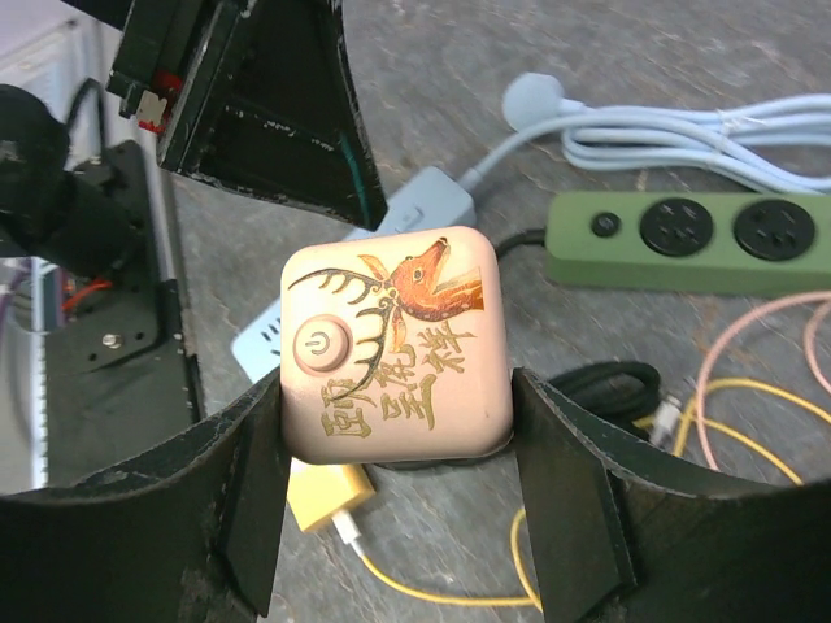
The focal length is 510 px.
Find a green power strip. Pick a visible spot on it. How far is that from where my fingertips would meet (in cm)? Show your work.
Where the fingertips would meet: at (406, 383), depth ≈ 14.9 cm
Green power strip: at (717, 243), depth ≈ 25.8 cm
Forward = object depth − fingertip depth = 25.8 − 14.9 = 10.9 cm
Right of the fingertips ≈ 15.8 cm
Down from the fingertips ≈ -5.6 cm
Straight-line distance = √(forward² + right² + down²) = √(10.9² + 15.8² + (-5.6)²) = 20.0 cm
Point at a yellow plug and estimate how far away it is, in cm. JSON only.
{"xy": [321, 489], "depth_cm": 27.1}
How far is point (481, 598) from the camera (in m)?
0.258
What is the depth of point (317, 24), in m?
0.152
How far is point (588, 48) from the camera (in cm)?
35.5
